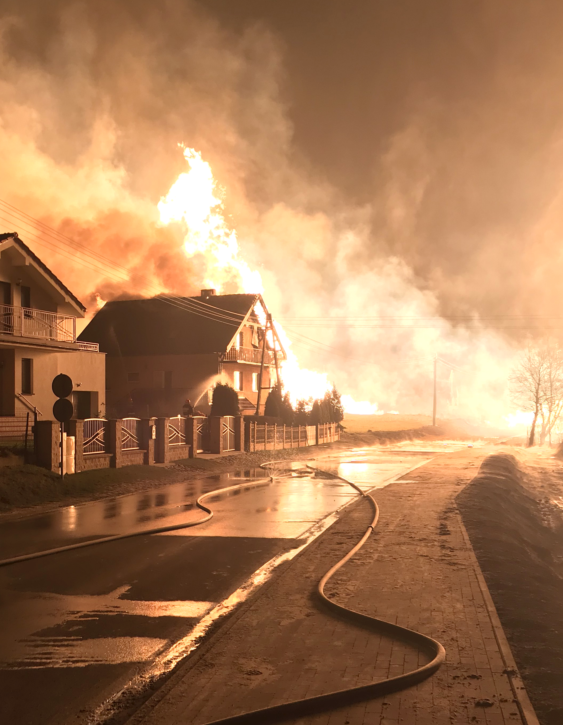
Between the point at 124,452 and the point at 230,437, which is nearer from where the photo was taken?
the point at 124,452

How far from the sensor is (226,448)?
107 feet

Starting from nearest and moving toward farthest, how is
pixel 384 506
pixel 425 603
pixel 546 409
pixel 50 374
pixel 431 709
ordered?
1. pixel 431 709
2. pixel 425 603
3. pixel 384 506
4. pixel 50 374
5. pixel 546 409

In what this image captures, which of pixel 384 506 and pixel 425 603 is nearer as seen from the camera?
pixel 425 603

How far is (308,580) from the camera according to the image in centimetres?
872

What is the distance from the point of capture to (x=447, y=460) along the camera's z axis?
105 feet

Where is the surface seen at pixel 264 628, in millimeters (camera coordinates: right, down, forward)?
(-162, 2611, 6779)

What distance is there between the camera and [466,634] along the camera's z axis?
21.5 feet

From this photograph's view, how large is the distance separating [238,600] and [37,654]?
8.15ft

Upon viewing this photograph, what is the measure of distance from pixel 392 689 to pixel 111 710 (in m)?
2.08

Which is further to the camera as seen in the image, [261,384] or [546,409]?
[546,409]

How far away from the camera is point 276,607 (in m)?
7.54

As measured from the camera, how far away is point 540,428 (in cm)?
7511

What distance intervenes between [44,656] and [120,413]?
3647 centimetres

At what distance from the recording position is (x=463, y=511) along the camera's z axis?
14.9m

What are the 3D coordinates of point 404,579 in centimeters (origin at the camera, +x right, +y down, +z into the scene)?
(154, 273, 879)

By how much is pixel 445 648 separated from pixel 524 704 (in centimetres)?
122

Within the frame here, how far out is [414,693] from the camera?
5167 millimetres

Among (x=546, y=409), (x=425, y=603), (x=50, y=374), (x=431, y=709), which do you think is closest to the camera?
(x=431, y=709)

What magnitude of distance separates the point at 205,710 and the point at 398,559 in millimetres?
5641

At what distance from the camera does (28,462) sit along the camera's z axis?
18917 mm

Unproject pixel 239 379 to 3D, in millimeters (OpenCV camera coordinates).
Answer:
(-2871, 1207, 47980)

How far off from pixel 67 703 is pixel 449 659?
310 centimetres
